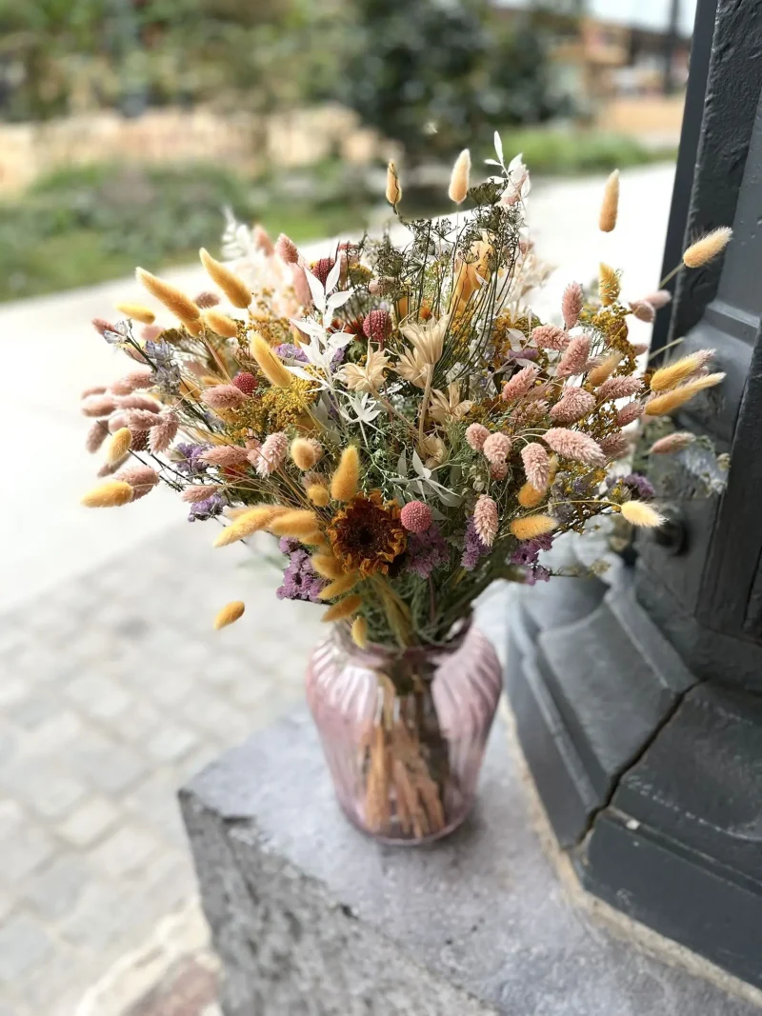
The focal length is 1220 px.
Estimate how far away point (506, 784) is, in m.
1.038
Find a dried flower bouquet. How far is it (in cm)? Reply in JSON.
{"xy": [392, 409], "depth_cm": 71.3}
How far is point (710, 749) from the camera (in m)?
0.891
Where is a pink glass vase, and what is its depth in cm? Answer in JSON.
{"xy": [405, 730], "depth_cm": 89.9}
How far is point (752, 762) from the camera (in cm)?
87.6
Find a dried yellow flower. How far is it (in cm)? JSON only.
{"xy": [610, 203], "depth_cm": 73.2}
